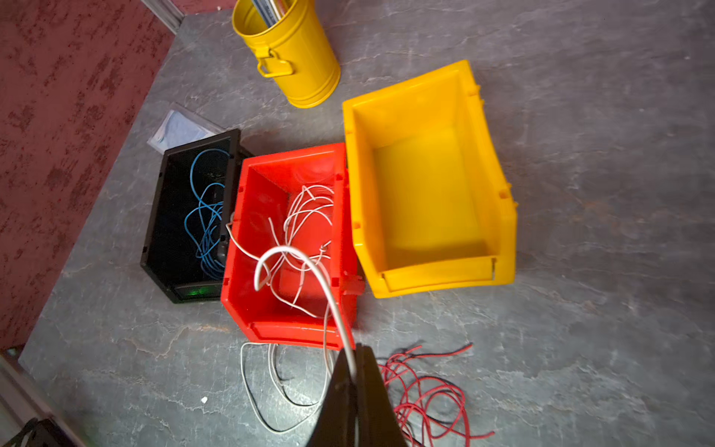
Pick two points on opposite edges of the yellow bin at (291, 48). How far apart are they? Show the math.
Actual span ≈ 8.9 cm
Opposite edges: (258, 60), (325, 34)
Span in pixels = √((325 − 258)² + (60 − 34)²) = 72 px
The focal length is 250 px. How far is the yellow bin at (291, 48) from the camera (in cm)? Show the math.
Distance = focal length × actual span / span in pixels = 250 × 8.9 / 72 = 30.9 cm
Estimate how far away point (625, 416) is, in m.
0.189
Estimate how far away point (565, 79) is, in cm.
26.8
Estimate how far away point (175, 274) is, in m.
0.315
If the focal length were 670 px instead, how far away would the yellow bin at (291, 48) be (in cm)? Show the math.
Distance = focal length × actual span / span in pixels = 670 × 8.9 / 72 = 82.8 cm
